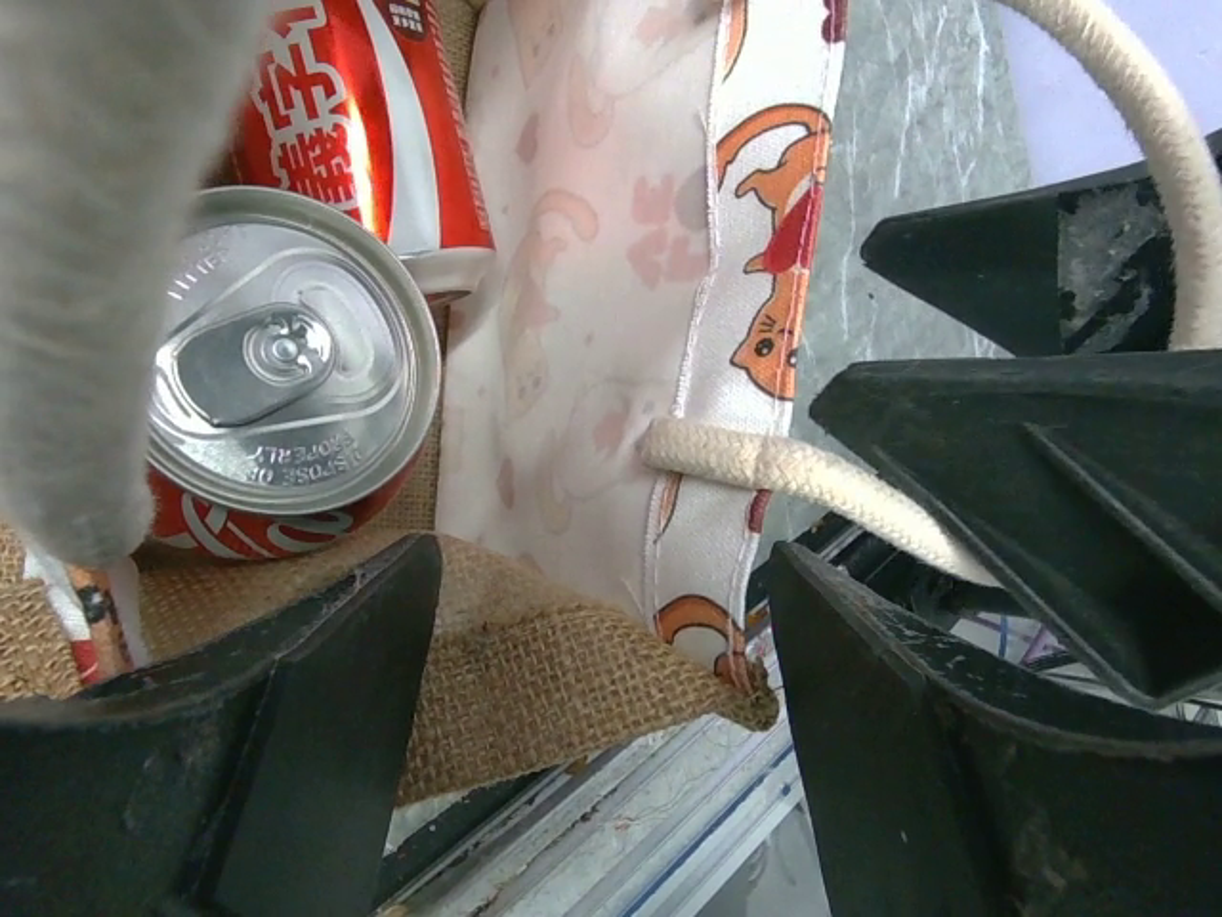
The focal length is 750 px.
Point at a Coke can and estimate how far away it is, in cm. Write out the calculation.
Position in the image: (350, 123)
Edges: (237, 181), (462, 126)
Span in pixels = √((462 − 237)² + (181 − 126)²) = 232 px
Real span ≈ 5.9 cm
Distance from the camera = focal length × real span ÷ span in pixels = 750 × 5.9 ÷ 232 = 19.1 cm
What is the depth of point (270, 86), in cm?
17.7
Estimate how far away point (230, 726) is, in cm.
6.6
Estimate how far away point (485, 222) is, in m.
0.206
